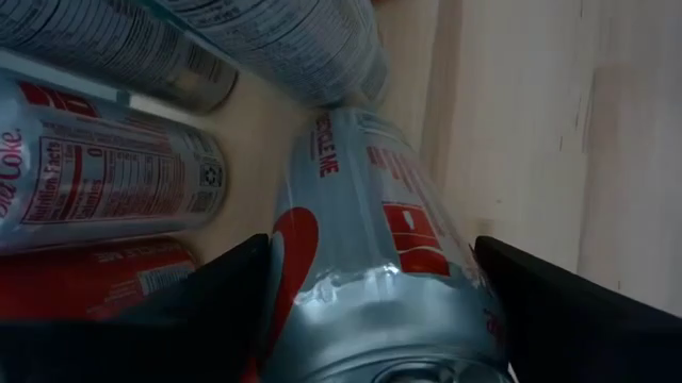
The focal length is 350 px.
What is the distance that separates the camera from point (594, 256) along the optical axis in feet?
0.934

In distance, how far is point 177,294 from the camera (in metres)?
0.067

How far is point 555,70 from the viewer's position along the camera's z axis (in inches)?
11.53

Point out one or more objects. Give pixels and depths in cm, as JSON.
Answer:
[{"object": "can", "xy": [373, 266], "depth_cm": 7.1}]

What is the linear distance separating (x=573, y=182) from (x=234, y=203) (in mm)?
273

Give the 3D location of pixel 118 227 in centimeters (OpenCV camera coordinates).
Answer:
(-9.6, 1.4, 14.7)

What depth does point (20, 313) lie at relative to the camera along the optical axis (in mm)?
120

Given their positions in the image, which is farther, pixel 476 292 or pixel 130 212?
pixel 130 212

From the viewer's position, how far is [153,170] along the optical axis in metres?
0.147

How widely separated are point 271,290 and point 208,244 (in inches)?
5.36

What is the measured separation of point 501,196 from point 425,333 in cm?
26.7

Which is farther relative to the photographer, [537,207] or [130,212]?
[537,207]

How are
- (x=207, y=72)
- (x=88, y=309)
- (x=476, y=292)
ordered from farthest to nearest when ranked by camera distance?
(x=207, y=72) → (x=88, y=309) → (x=476, y=292)

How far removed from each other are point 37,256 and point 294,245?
122 millimetres

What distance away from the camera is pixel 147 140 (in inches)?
5.67

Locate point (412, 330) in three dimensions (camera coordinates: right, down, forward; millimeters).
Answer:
(13, 26, 67)

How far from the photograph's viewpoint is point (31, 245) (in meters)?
0.121

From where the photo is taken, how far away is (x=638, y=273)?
277 millimetres
